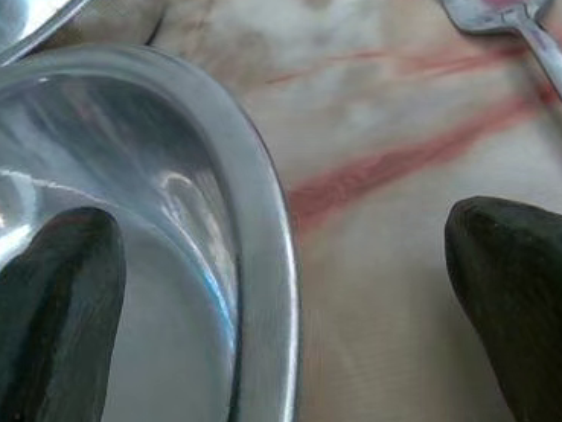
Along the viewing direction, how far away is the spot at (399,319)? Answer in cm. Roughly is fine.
Looks like 11 centimetres.
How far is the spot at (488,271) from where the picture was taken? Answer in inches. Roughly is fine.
4 inches from the camera.
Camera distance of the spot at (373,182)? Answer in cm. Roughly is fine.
It's 14 centimetres away.
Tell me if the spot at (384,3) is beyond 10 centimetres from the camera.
Yes.
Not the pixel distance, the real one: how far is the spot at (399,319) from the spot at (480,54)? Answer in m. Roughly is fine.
About 0.07 metres apart.
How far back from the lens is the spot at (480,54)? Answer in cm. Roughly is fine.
It's 15 centimetres away.
